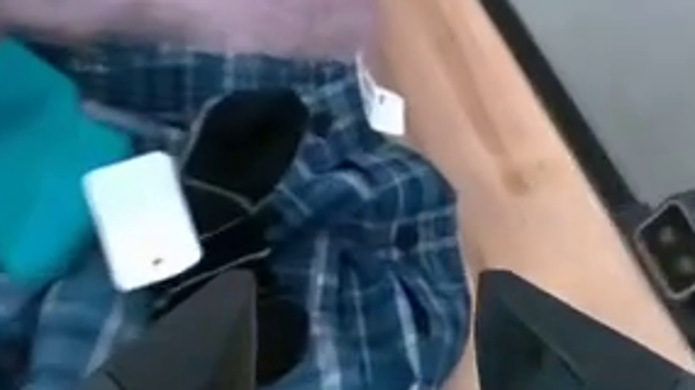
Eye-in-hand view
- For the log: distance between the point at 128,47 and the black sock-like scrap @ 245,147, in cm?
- Around 10.1 centimeters
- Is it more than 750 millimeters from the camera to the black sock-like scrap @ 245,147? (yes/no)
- No
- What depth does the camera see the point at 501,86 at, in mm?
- Around 507 millimeters
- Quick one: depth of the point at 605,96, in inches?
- Around 66.0 inches
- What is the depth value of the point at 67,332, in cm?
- Around 30.0 centimeters
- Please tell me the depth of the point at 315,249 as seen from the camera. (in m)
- Around 0.395 meters
